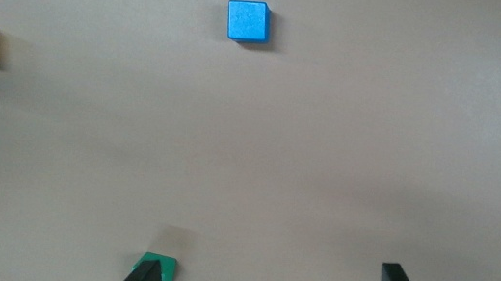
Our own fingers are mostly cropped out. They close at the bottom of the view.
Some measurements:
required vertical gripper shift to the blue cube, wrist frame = 175 millimetres up.
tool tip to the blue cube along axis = 337 millimetres.
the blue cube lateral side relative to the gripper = Left.
